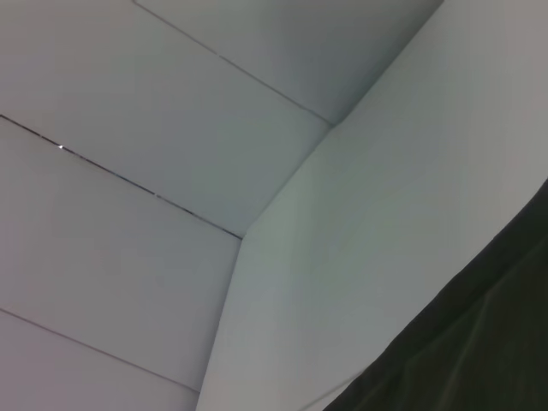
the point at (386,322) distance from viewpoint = 53.1 cm
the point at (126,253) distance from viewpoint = 110.1 cm
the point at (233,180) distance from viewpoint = 117.4 cm
